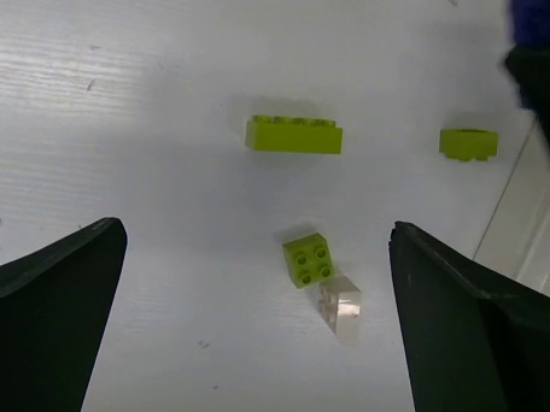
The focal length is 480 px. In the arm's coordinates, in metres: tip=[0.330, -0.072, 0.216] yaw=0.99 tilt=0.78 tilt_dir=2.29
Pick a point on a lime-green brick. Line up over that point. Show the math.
Lime-green brick: pixel (270, 134)
Spot straight below the gripper: (189, 163)
Gap right in the image ≈ 0.052 m
Gap up in the image ≈ 0.022 m
Image right, in the arm's axes = (cos(yaw), sin(yaw)) = (cos(0.99), sin(0.99)) = (0.549, 0.836)
Image up, in the arm's axes = (-sin(yaw), cos(yaw)) = (-0.836, 0.549)
Move = gap right * image right + gap up * image up = 0.052 * (0.549, 0.836) + 0.022 * (-0.836, 0.549) = (0.010, 0.056) m
New position = tip + move = (0.330, -0.072) + (0.010, 0.056) = (0.340, -0.016) m
Length of the move = sqrt(0.010^2 + 0.056^2) = 0.057 m
Lined up before moving (within 0.02 m)? 0.057 >= 0.02, so no
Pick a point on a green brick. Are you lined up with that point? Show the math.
Green brick: pixel (460, 143)
Spot straight below the gripper: (189, 163)
Gap right in the image ≈ 0.206 m
Gap up in the image ≈ 0.013 m
Image right, in the arm's axes = (cos(yaw), sin(yaw)) = (cos(0.99), sin(0.99)) = (0.549, 0.836)
Image up, in the arm's axes = (-sin(yaw), cos(yaw)) = (-0.836, 0.549)
Move = gap right * image right + gap up * image up = 0.206 * (0.549, 0.836) + 0.013 * (-0.836, 0.549) = (0.102, 0.179) m
New position = tip + move = (0.330, -0.072) + (0.102, 0.179) = (0.432, 0.107) m
Length of the move = sqrt(0.102^2 + 0.179^2) = 0.206 m
Lined up (within 0.02 m)? 0.206 >= 0.02, so no
